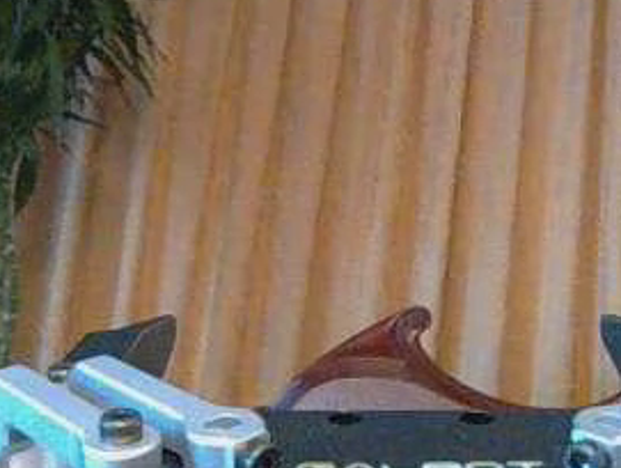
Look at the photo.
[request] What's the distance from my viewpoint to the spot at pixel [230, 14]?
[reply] Somewhere near 2.635 metres.
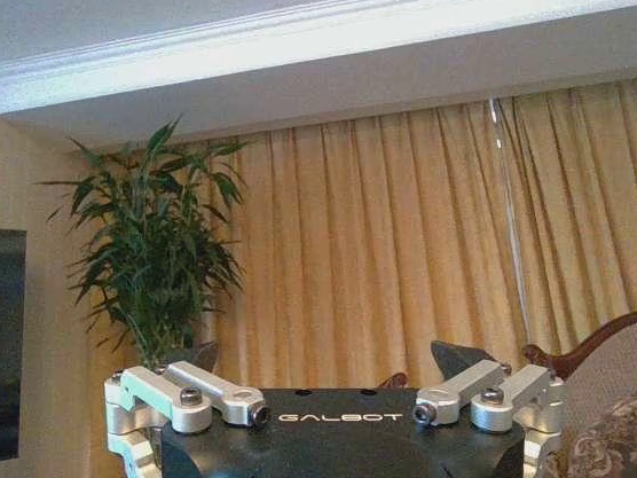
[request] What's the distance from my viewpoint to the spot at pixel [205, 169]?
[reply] Somewhere near 2.259 metres.
